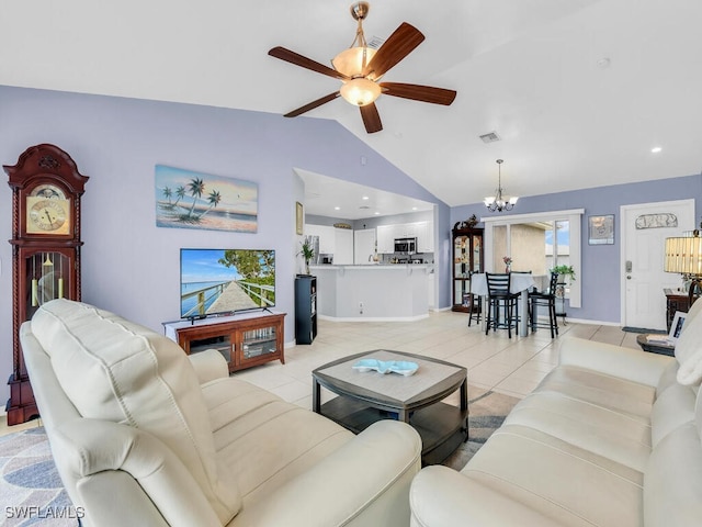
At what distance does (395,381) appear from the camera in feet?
6.24

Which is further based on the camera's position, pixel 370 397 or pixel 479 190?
pixel 479 190

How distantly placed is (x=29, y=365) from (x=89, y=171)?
2.54 metres

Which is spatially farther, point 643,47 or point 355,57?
point 643,47

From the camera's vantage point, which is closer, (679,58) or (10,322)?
(10,322)

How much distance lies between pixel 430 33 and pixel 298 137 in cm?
215

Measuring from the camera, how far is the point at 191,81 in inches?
119

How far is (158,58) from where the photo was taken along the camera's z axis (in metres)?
2.62

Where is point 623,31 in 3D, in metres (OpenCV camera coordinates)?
(2.42, -2.06, 2.94)

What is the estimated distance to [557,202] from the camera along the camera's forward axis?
634 centimetres

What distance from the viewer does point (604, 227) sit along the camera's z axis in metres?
5.87

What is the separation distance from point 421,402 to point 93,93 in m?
3.60

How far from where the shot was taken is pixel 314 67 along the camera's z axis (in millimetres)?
2264

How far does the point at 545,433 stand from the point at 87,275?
3.50m

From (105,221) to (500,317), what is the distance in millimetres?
5845

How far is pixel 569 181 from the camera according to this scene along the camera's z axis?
588 cm

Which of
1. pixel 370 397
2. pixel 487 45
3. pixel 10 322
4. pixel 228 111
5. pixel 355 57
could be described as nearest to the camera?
pixel 370 397

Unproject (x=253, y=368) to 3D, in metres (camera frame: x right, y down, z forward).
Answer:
(-1.05, 1.13, 3.57)

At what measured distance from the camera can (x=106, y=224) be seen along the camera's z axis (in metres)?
2.98

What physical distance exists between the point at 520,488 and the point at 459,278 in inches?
272

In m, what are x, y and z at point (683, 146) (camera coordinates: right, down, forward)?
(4.51, -1.58, 4.50)

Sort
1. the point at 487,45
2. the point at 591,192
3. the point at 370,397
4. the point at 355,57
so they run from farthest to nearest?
1. the point at 591,192
2. the point at 487,45
3. the point at 355,57
4. the point at 370,397

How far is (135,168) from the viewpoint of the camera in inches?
123
